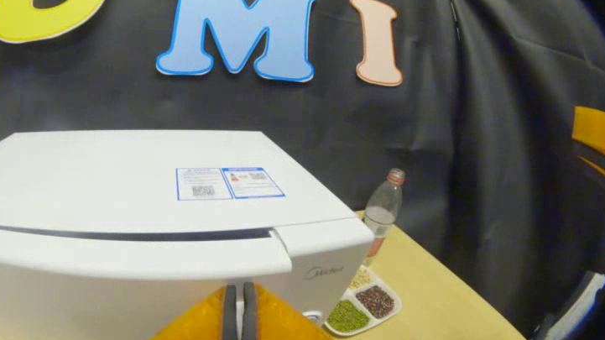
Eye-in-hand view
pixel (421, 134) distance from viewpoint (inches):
31.1
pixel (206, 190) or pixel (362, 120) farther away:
pixel (362, 120)
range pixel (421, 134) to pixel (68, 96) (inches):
36.8
